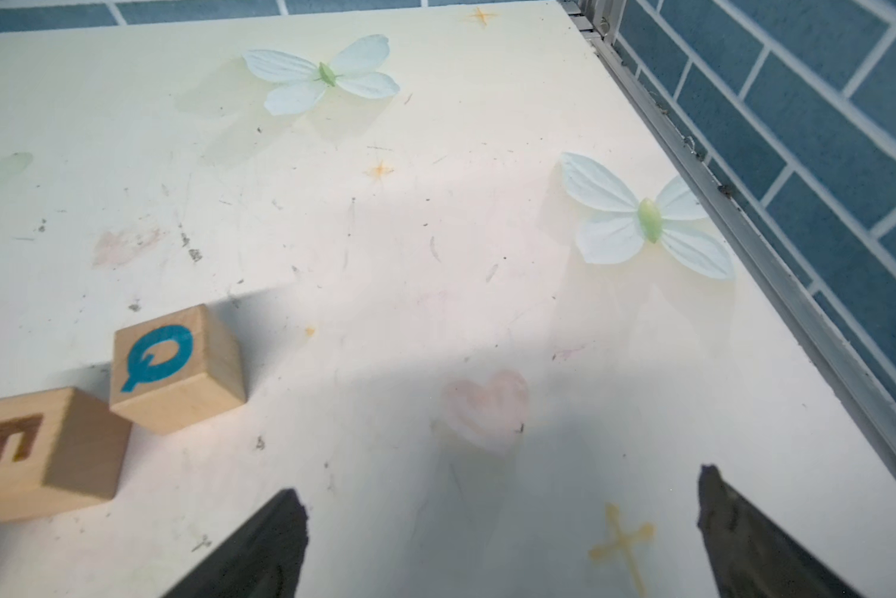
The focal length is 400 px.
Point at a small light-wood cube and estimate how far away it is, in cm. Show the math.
Location: (177, 373)
Opposite edges: (156, 319), (189, 424)
Span in the image = √((189 - 156)² + (424 - 319)²) = 110 px
Actual span ≈ 3.9 cm
Depth = focal length × actual span / span in the image = 400 × 3.9 / 110 = 14.2 cm
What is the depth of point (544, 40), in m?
0.342
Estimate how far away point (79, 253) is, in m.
0.197
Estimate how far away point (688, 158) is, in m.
0.319
